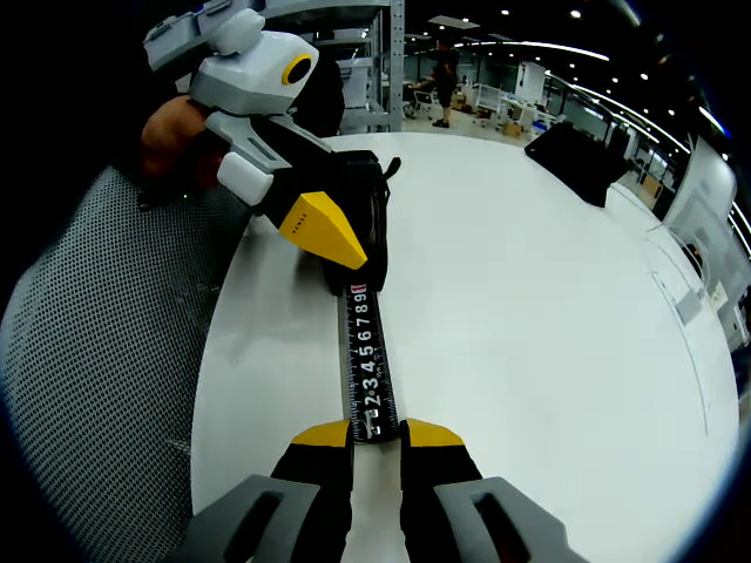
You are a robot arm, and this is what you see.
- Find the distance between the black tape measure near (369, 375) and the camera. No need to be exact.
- 12 centimeters
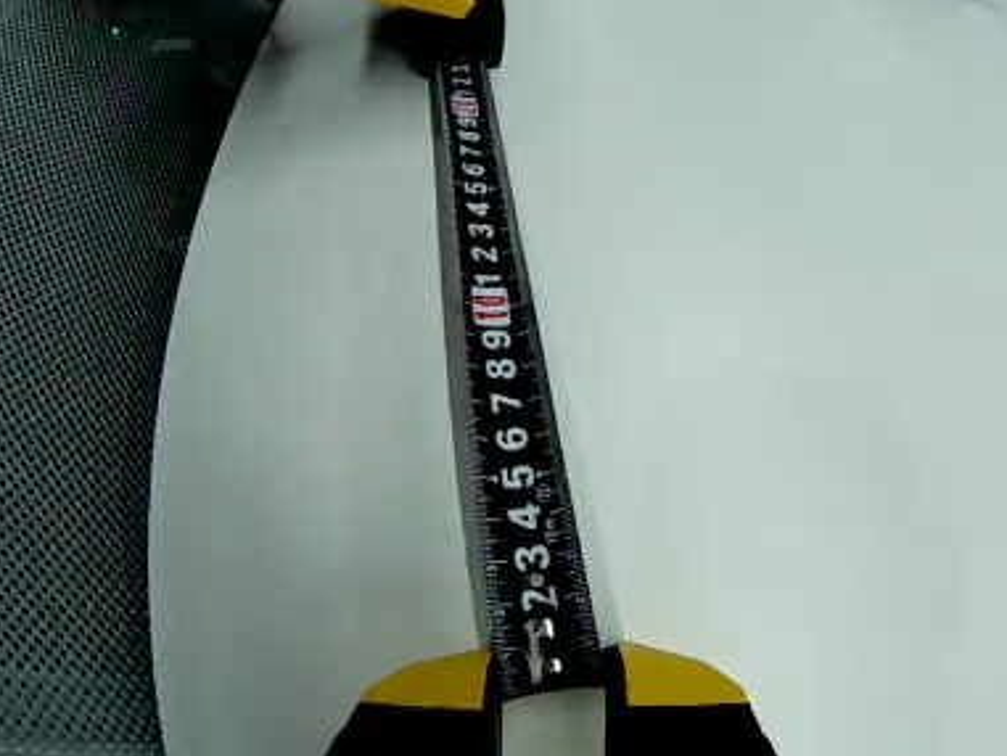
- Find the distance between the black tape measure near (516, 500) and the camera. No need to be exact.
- 13 centimeters
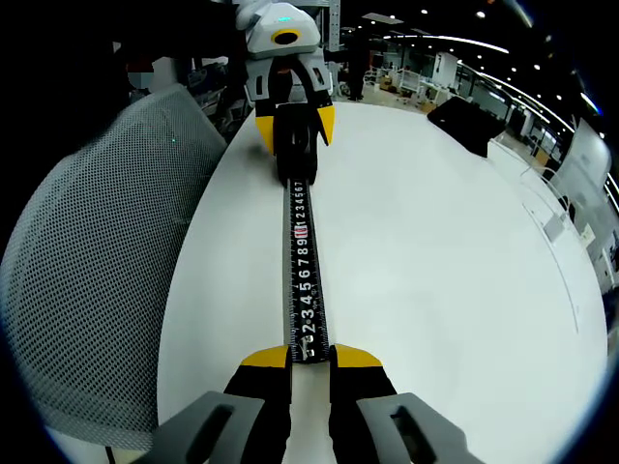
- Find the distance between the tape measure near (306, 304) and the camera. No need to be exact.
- 13 centimeters
